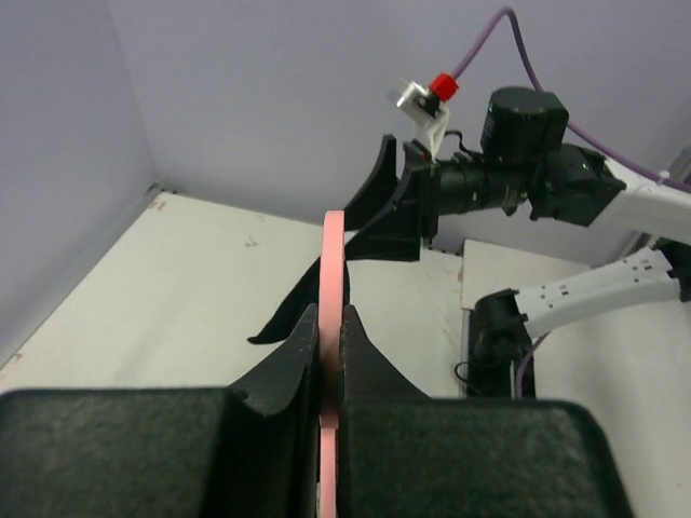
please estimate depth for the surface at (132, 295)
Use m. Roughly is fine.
From the viewpoint of this photo, the surface at (132, 295) is 0.76 metres away.
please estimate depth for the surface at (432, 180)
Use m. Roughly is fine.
From the viewpoint of this photo, the surface at (432, 180) is 0.39 metres away.
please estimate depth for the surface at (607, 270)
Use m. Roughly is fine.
From the viewpoint of this photo, the surface at (607, 270) is 0.57 metres away.
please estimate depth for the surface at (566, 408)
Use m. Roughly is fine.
From the viewpoint of this photo, the surface at (566, 408) is 0.04 metres away.
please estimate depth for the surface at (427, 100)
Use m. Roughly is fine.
From the viewpoint of this photo, the surface at (427, 100) is 0.38 metres away.
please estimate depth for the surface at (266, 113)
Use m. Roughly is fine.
From the viewpoint of this photo, the surface at (266, 113) is 0.83 metres away.
